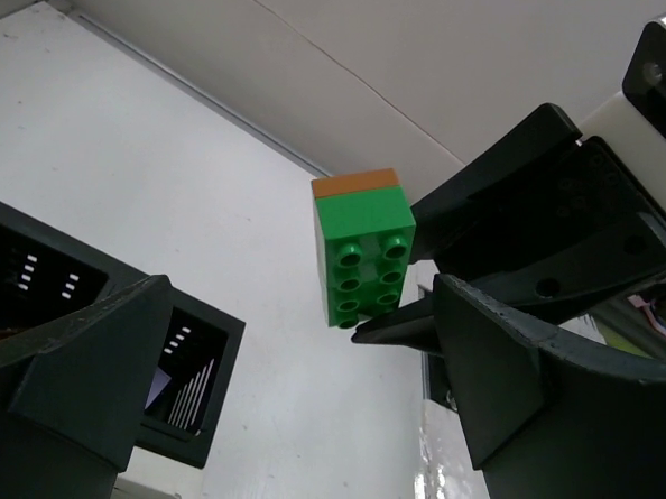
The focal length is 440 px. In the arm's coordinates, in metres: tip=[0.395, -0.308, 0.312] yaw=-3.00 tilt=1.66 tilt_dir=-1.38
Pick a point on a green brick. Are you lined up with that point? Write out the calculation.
Green brick: at (363, 229)
Spot straight below the gripper: (148, 439)
Gap right in the image ≈ 0.009 m
Gap up in the image ≈ 0.010 m
Image right, in the arm's axes = (cos(yaw), sin(yaw)) = (cos(-3.00), sin(-3.00)) = (-0.990, -0.141)
Image up, in the arm's axes = (-sin(yaw), cos(yaw)) = (0.141, -0.990)
Move = gap right × image right + gap up × image up = 0.009 × (-0.990, -0.141) + 0.010 × (0.141, -0.990) = (-0.007, -0.011) m
Goal = tip + move = (0.395, -0.308) + (-0.007, -0.011) = (0.388, -0.319) m
Length of the move = √((-0.007)² + (-0.011)²) = 0.013 m
Lined up (within 0.02 m)? 0.013 < 0.02, so yes
